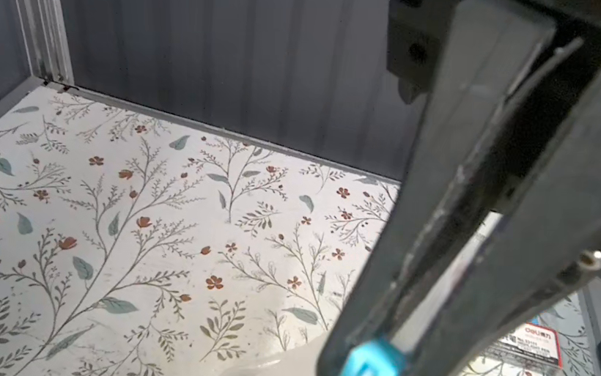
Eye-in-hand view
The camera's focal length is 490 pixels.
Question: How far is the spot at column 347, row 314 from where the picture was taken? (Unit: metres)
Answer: 0.093 metres

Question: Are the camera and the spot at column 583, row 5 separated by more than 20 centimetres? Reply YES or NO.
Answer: NO

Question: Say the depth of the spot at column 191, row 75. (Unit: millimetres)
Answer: 683 millimetres

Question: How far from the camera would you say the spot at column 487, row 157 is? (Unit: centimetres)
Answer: 9.6 centimetres

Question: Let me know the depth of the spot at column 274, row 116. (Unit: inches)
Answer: 27.3 inches

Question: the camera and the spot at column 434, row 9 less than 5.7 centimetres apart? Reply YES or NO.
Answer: NO

